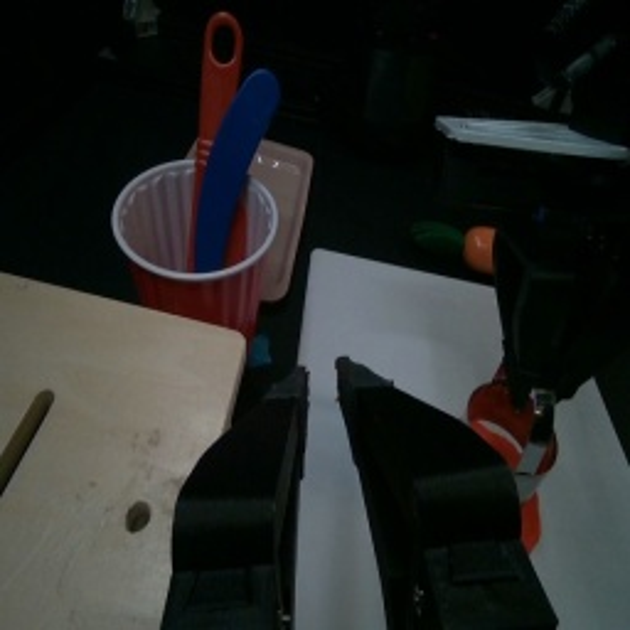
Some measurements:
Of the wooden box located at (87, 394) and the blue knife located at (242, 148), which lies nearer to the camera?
The wooden box.
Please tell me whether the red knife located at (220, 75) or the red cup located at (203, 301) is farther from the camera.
The red knife.
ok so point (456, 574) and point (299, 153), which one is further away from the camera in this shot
Point (299, 153).
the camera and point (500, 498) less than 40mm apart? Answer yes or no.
No.
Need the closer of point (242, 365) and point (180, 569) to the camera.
Point (180, 569).
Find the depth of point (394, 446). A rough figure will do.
85mm.
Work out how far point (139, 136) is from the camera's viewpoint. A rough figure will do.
470mm.
